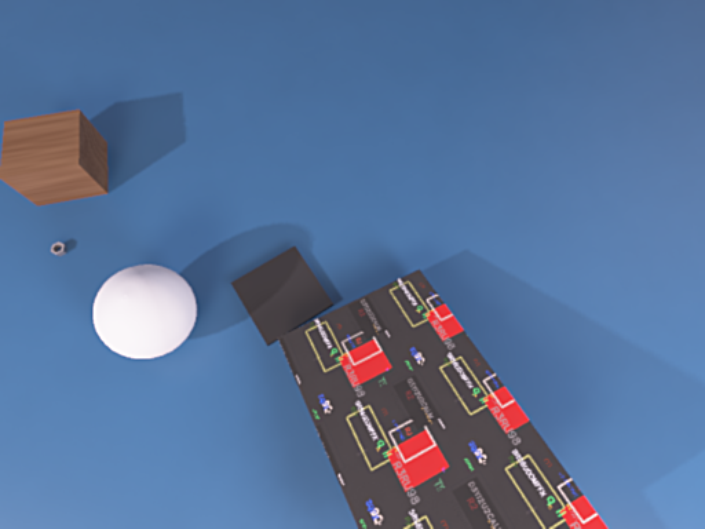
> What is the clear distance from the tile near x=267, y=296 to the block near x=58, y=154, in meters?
0.142
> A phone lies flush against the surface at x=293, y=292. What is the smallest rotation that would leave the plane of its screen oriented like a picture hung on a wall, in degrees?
90
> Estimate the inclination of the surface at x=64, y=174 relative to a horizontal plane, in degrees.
88
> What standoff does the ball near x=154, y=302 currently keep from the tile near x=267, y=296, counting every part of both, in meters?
0.031
